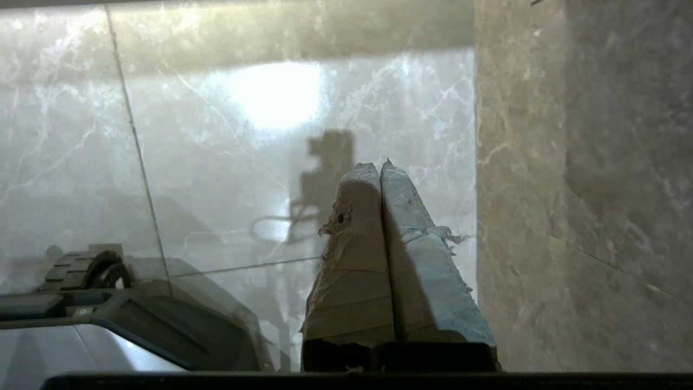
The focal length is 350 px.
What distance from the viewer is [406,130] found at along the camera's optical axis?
1.888 ft

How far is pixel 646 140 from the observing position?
0.301m

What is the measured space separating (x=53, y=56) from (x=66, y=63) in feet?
0.058

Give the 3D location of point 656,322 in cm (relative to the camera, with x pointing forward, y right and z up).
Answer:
(31.7, 28.2, -11.3)

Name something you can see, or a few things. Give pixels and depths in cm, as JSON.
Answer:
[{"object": "brown marble wall", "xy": [585, 190], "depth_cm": 37.8}]

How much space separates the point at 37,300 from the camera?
38.3cm

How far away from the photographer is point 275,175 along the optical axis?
1.849 ft

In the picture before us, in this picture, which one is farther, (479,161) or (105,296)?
(479,161)

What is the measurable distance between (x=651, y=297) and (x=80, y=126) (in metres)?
0.730

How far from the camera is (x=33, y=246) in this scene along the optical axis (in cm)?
54.2

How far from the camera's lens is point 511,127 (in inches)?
19.47

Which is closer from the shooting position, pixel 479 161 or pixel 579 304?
pixel 579 304

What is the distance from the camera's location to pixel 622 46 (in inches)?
12.35

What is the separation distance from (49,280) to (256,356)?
1.054 ft

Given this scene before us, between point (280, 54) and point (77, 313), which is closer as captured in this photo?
point (77, 313)

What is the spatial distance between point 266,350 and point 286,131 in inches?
15.56

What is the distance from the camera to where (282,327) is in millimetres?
628

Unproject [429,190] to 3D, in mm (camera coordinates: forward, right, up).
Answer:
(603, 138, 15)
